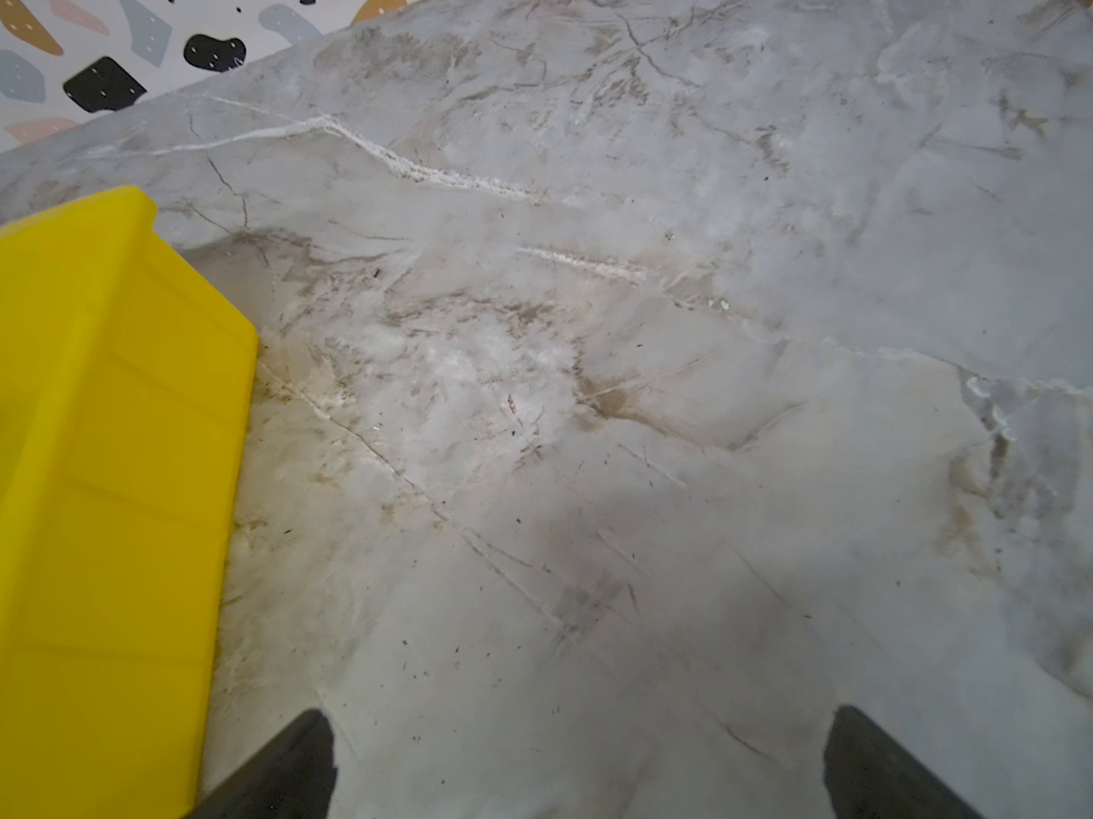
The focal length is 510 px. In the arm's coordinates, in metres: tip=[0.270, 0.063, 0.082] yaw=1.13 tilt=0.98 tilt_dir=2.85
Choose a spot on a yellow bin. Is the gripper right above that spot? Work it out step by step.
Yellow bin: pixel (7, 367)
Where the gripper would land: (625, 735)
Gap right in the image ≈ -0.288 m
Gap up in the image ≈ 0.151 m
Image right, in the arm's axes = (cos(yaw), sin(yaw)) = (cos(1.13), sin(1.13)) = (0.427, 0.904)
Image up, in the arm's axes = (-sin(yaw), cos(yaw)) = (-0.904, 0.427)
Move = gap right * image right + gap up * image up = -0.288 * (0.427, 0.904) + 0.151 * (-0.904, 0.427) = (-0.259, -0.196) m
New position = tip + move = (0.270, 0.063) + (-0.259, -0.196) = (0.011, -0.133) m
Distance to move = sqrt((-0.259)^2 + (-0.196)^2) = 0.325 m
Lined up (within 0.02 m)? 0.325 >= 0.02, so no
